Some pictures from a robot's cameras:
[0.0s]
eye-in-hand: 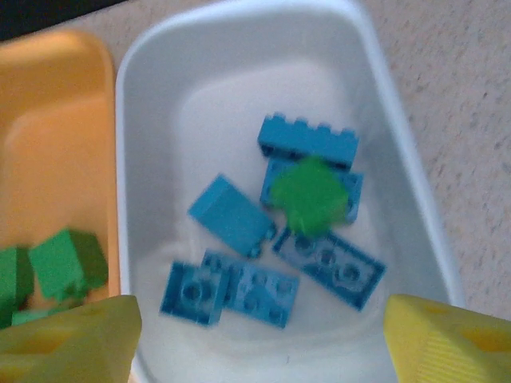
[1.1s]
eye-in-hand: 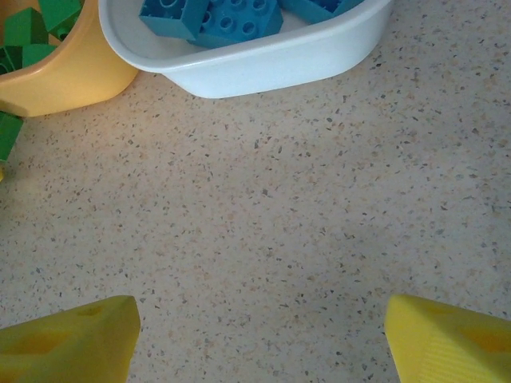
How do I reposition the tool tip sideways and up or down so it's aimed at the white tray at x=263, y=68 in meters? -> Right by 0.002 meters, then up by 0.060 meters.
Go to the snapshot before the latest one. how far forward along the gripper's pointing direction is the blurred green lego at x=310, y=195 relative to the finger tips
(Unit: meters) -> 0.099 meters.
